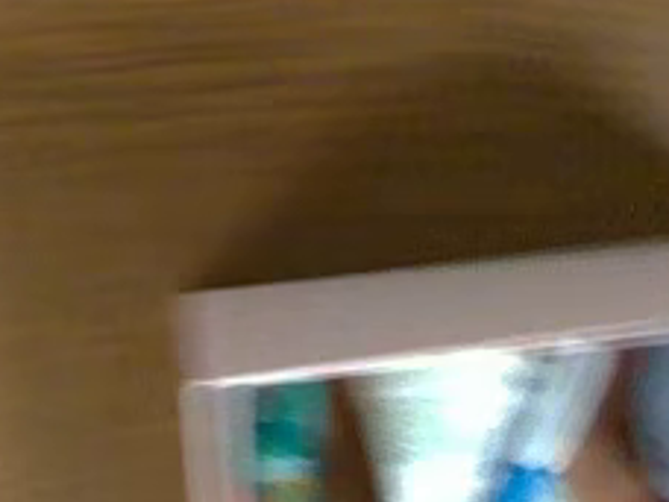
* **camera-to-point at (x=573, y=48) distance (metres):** 0.293
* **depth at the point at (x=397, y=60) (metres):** 0.283
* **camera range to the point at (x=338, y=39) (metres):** 0.279
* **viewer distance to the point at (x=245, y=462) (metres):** 0.269
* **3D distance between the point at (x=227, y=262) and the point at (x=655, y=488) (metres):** 0.152
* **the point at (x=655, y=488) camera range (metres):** 0.305
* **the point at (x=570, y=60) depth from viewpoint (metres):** 0.293
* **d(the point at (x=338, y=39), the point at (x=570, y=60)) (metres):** 0.072
